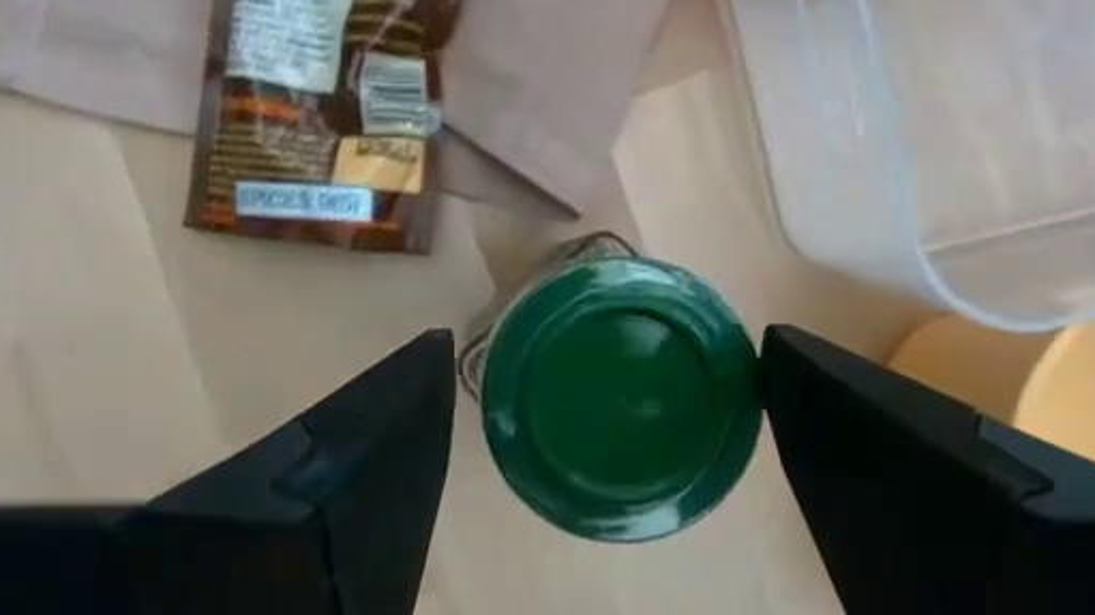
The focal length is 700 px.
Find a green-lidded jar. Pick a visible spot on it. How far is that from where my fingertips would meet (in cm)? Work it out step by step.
Where the fingertips would meet: at (605, 365), depth ≈ 10.9 cm
Green-lidded jar: at (609, 363), depth ≈ 10.6 cm
Ahead = object depth − fingertip depth = 10.6 − 10.9 = -0.3 cm
Right of the fingertips ≈ 0.0 cm
Down from the fingertips ≈ -0.1 cm
Total distance = √(ahead² + right² + down²) = √((-0.3)² + 0.0² + (-0.1)²) = 0.3 cm
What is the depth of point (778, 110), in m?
0.212
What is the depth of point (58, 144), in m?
0.209
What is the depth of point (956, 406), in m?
0.077
